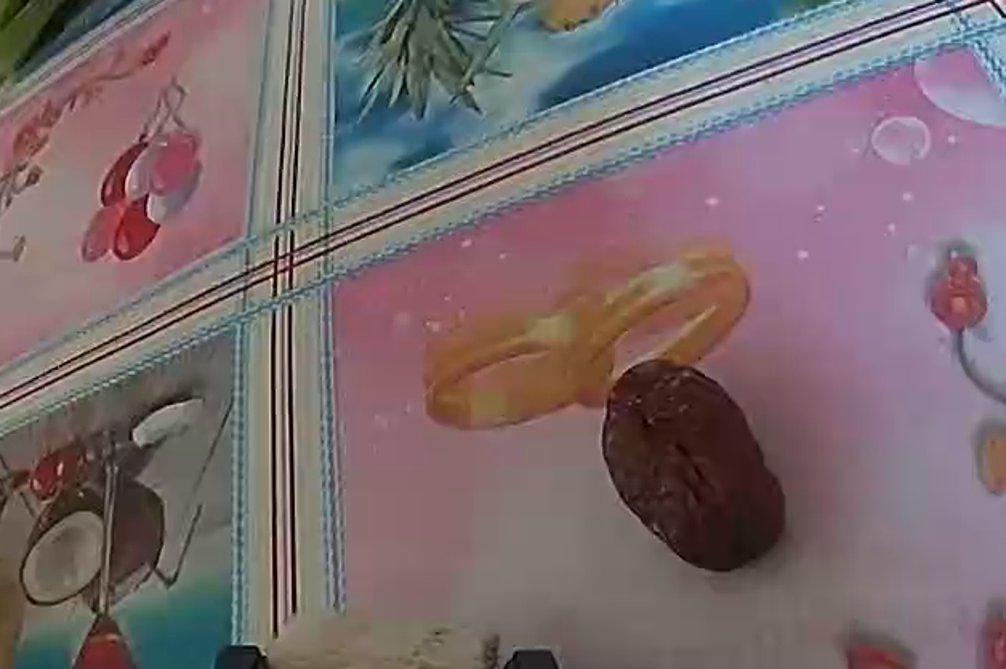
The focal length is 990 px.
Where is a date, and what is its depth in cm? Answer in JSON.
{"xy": [696, 461], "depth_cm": 11.7}
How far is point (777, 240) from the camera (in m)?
0.139
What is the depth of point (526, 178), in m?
0.172
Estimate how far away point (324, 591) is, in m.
0.153
